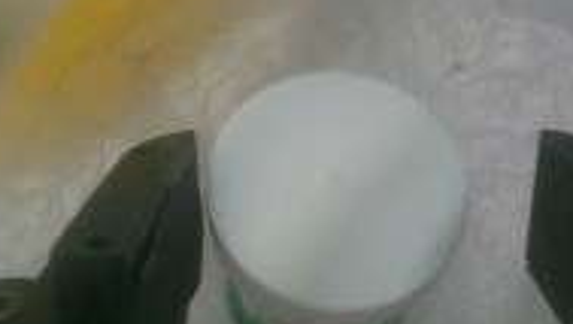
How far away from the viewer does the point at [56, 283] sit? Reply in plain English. The depth is 6.9 cm.
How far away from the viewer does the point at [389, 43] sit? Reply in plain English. The depth is 18.0 cm.
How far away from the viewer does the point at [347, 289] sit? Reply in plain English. The depth is 9.7 cm.
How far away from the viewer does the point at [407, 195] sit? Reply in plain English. The depth is 10.3 cm.
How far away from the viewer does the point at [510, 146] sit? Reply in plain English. The depth is 16.8 cm.
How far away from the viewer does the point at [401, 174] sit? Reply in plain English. The depth is 10.5 cm.
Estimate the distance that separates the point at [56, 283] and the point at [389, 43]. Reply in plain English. I get 13.1 cm.
